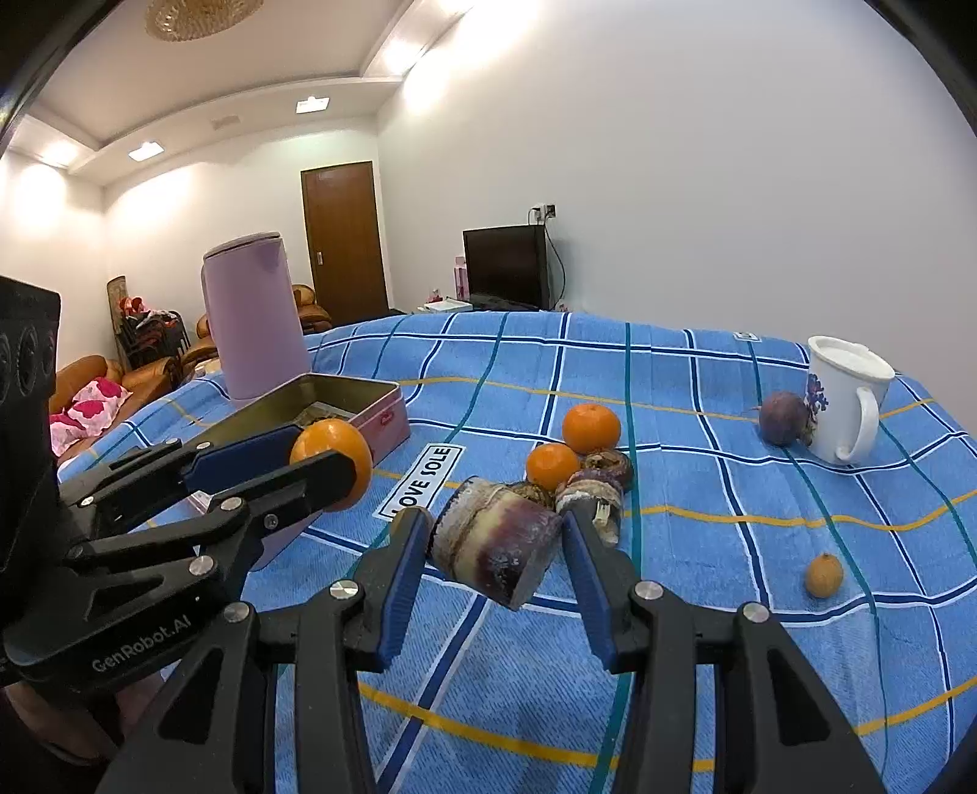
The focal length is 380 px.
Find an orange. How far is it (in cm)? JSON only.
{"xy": [592, 428], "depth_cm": 28.0}
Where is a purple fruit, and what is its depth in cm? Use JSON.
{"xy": [781, 411], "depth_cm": 25.5}
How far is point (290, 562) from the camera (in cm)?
20.3
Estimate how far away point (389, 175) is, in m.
3.380
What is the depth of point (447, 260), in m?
2.811
